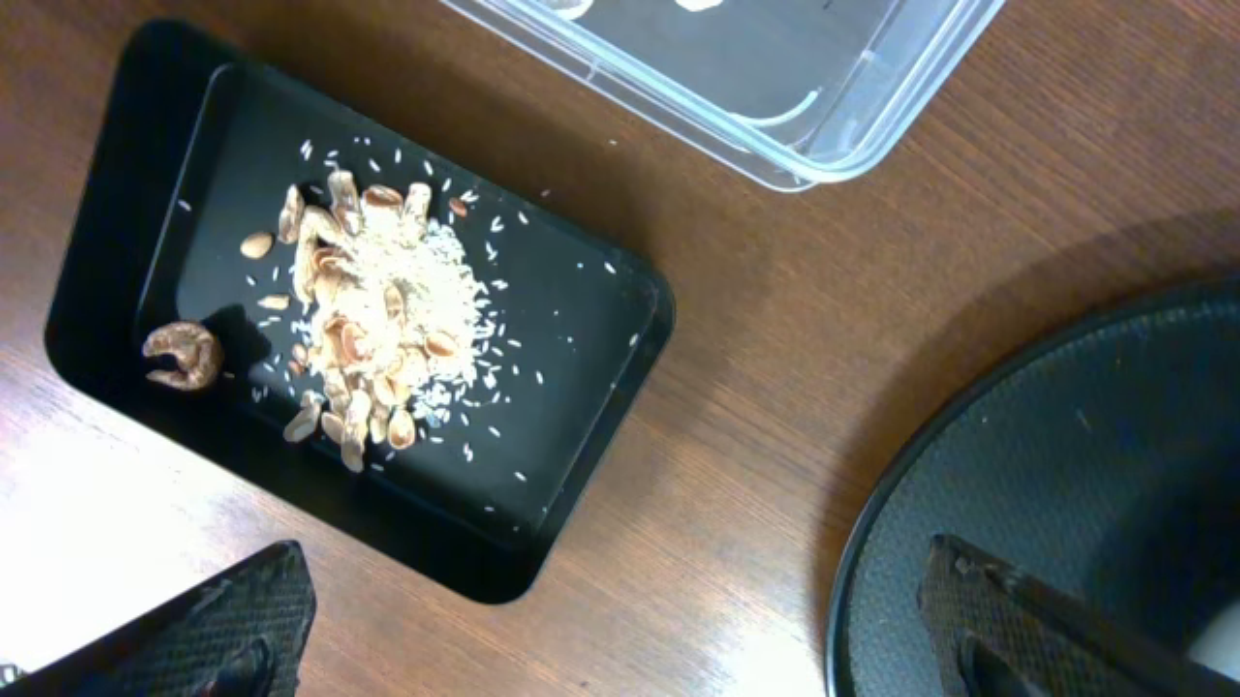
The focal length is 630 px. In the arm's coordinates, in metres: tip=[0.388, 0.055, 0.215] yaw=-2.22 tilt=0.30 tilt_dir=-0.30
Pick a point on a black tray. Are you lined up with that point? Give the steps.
Black tray: at (214, 119)
Spot straight below the gripper: (667, 344)
Gap right in the image ≈ -0.225 m
Gap up in the image ≈ 0.107 m
Image right, in the arm's axes = (cos(yaw), sin(yaw)) = (cos(-2.22), sin(-2.22)) = (-0.605, -0.797)
Image up, in the arm's axes = (-sin(yaw), cos(yaw)) = (0.797, -0.605)
Move = gap right · image right + gap up · image up = -0.225 · (-0.605, -0.797) + 0.107 · (0.797, -0.605) = (0.221, 0.115) m
Goal = tip + move = (0.388, 0.055) + (0.221, 0.115) = (0.609, 0.170) m
Distance to move = √(0.221² + 0.115²) = 0.249 m
Lined up (within 0.02 m)? 0.249 ≥ 0.02, so no
